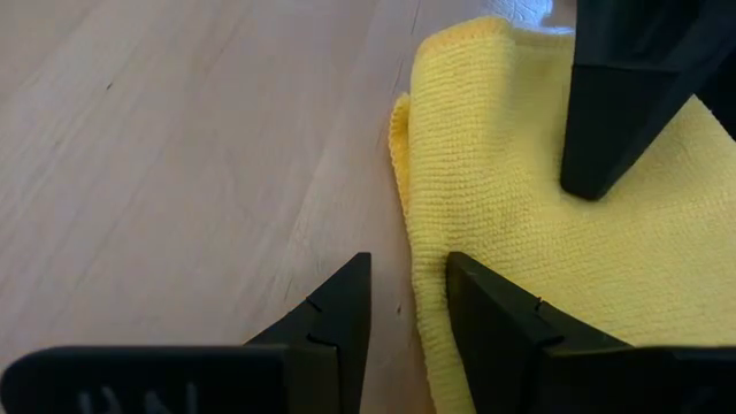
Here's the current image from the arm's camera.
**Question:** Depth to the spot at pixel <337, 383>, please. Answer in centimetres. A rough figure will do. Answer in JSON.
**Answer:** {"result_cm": 6}

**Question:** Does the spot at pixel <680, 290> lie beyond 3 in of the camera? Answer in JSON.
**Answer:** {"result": true}

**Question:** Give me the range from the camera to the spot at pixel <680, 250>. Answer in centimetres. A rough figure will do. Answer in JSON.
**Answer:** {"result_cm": 11}

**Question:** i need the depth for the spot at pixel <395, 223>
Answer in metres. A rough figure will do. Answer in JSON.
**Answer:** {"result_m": 0.11}

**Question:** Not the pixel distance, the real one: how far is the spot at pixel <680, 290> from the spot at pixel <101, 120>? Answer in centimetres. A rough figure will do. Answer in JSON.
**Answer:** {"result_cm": 17}

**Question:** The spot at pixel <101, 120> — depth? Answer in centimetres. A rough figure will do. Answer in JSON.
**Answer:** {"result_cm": 10}

